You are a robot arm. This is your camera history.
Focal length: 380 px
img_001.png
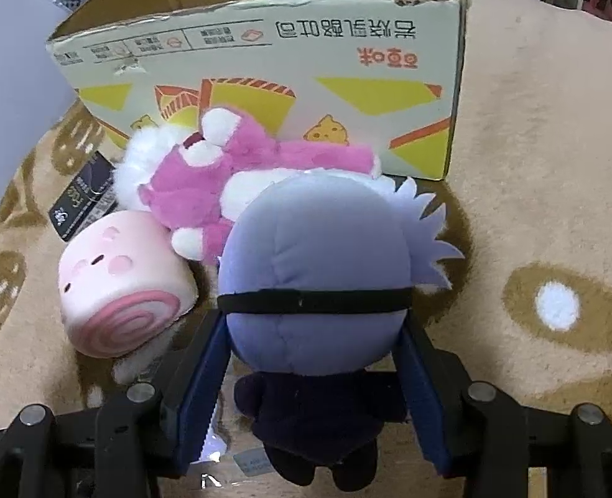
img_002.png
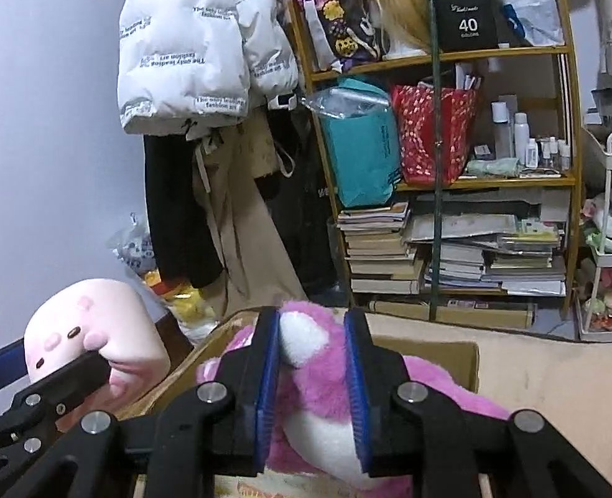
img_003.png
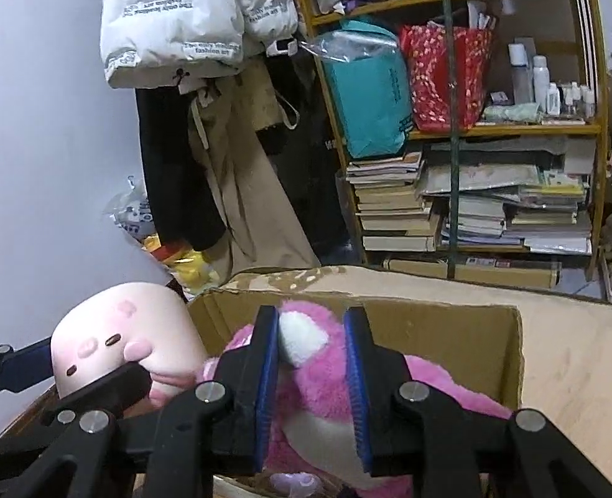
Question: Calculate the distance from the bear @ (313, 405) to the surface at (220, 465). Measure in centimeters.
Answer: Approx. 4.5 cm.

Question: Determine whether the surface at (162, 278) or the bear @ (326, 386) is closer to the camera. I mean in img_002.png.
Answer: The bear @ (326, 386).

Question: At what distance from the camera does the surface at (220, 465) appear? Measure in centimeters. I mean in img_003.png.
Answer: Approx. 6.9 cm.

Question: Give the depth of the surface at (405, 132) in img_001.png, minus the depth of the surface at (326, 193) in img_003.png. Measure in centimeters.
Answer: -92.2 cm.

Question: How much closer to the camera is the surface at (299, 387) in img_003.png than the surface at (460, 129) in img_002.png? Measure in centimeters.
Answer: 72.9 cm.

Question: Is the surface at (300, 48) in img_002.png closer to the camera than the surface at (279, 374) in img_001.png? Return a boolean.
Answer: False

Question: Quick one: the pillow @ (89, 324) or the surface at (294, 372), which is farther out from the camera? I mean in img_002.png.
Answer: The pillow @ (89, 324).

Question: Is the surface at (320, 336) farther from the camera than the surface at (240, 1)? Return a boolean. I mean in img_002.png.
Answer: False

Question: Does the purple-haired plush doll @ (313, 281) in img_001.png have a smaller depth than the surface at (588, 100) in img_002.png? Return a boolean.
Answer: True

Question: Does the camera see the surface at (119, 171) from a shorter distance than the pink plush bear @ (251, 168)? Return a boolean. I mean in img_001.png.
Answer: False

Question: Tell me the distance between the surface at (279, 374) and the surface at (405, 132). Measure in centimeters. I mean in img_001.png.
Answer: Approx. 12.6 cm.

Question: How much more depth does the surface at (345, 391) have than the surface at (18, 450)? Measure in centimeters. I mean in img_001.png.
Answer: Approx. 5.3 cm.

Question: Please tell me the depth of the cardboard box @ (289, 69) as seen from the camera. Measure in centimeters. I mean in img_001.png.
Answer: Approx. 15.6 cm.

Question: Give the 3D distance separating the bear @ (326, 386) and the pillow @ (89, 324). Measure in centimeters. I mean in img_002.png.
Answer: Approx. 11.4 cm.

